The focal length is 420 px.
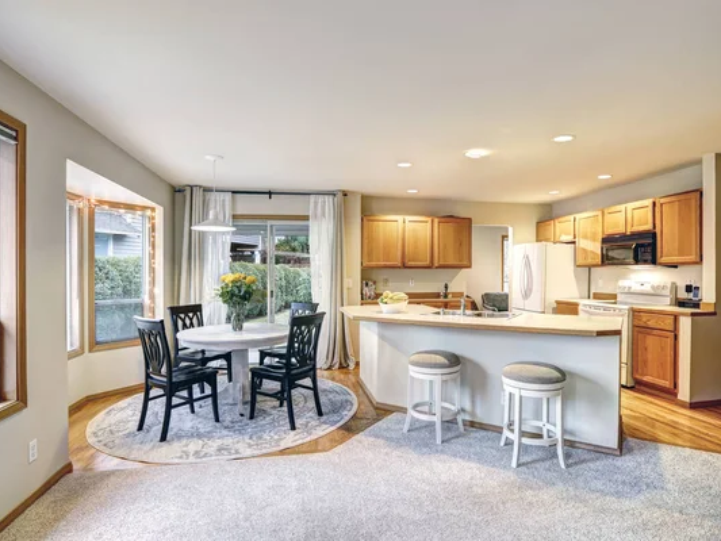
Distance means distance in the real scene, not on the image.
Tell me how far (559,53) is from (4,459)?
3.55m

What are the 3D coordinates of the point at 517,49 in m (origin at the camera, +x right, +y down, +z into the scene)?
(0.79, -1.12, 2.11)

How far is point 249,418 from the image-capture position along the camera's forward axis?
3.72 m

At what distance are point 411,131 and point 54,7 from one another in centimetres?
233

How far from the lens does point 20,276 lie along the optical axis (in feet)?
7.77

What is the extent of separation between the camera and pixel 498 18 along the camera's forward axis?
1.85 metres

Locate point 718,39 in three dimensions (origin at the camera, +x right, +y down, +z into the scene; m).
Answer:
(1.74, -1.12, 2.01)

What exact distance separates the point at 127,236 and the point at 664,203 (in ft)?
19.6

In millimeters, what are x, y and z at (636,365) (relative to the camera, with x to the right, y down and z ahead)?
(3109, 1073, 4674)

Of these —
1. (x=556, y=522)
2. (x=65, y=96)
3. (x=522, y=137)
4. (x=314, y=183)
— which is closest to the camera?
(x=556, y=522)

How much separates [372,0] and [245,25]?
23.9 inches

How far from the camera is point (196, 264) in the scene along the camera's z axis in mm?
5496

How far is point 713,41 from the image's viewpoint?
202 centimetres

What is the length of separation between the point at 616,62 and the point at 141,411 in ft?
14.1

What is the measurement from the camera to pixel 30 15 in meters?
1.88

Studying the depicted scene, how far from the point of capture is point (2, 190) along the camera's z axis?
2.33 metres

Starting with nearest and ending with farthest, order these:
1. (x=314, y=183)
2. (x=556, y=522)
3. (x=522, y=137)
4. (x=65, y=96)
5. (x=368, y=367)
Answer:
1. (x=556, y=522)
2. (x=65, y=96)
3. (x=522, y=137)
4. (x=368, y=367)
5. (x=314, y=183)

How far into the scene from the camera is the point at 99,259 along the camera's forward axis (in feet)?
14.9

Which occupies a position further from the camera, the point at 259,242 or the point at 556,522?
the point at 259,242

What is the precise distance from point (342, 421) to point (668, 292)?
385 cm

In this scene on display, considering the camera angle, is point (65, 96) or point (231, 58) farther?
point (65, 96)

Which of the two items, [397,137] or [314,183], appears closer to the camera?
[397,137]

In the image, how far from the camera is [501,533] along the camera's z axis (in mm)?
2098
